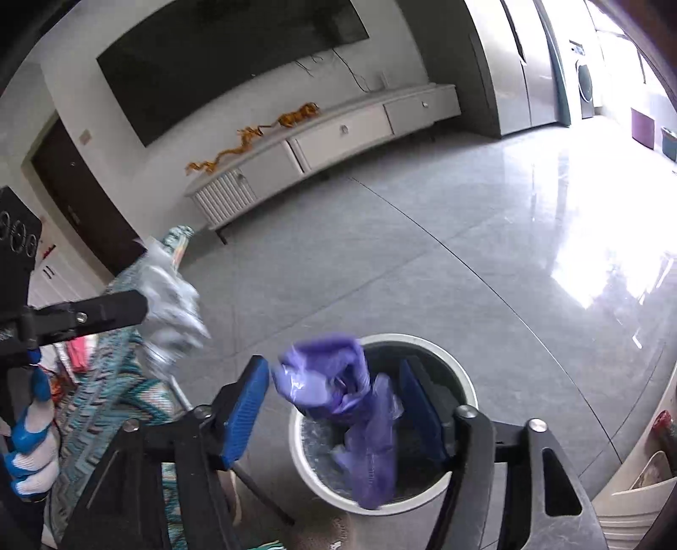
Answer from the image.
Looking at point (x=340, y=266) and point (x=340, y=204), the camera sits closer to point (x=340, y=266).
Of point (x=205, y=425) and point (x=472, y=254), the one in front from the camera's view is point (x=205, y=425).
Taking depth into account, point (x=285, y=464) and point (x=269, y=204) are 1470 millimeters apart.
The segment joining point (x=340, y=266) and point (x=472, y=254) has a length of 458 millimeters.
